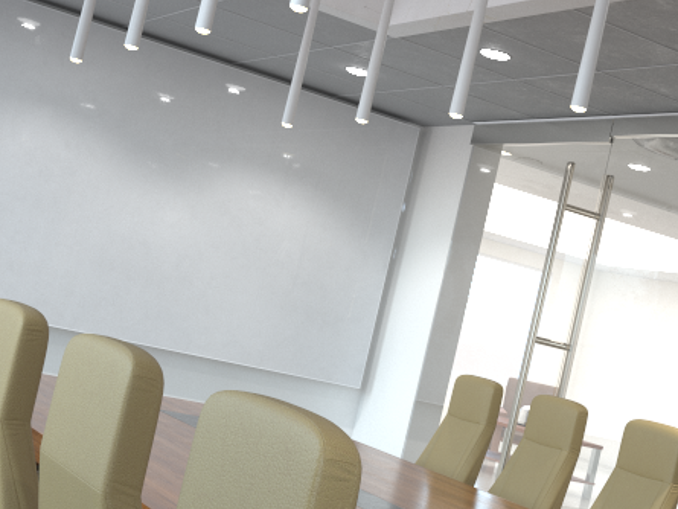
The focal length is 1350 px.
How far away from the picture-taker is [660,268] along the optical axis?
923 cm

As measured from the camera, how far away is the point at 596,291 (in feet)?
32.2

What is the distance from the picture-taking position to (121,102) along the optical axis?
1126 cm

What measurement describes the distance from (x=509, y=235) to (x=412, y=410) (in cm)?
184

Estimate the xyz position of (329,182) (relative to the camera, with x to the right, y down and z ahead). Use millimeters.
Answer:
(-76, -646, 12139)

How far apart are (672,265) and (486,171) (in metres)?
2.73

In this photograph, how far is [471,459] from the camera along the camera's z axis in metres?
7.50

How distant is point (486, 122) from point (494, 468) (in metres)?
3.06

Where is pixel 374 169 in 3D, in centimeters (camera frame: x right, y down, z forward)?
(32, -77, 1232)

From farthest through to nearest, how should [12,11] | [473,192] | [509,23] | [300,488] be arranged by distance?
[473,192]
[12,11]
[509,23]
[300,488]

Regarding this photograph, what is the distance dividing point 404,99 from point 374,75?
164 inches

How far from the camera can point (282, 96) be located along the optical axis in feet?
39.0

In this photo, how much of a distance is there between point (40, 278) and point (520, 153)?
4024 mm

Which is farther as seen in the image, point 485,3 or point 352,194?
point 352,194

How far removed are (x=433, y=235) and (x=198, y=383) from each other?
8.05 ft

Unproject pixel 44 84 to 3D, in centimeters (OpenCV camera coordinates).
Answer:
(-233, -135, 1098)

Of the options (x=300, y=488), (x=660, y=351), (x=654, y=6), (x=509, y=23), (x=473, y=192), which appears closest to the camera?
(x=300, y=488)

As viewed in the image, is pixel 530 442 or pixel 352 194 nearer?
pixel 530 442

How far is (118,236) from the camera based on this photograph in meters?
11.3

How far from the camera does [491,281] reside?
36.3ft

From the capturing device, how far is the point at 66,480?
261 centimetres

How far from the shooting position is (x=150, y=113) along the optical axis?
37.3ft

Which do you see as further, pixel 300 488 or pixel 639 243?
pixel 639 243
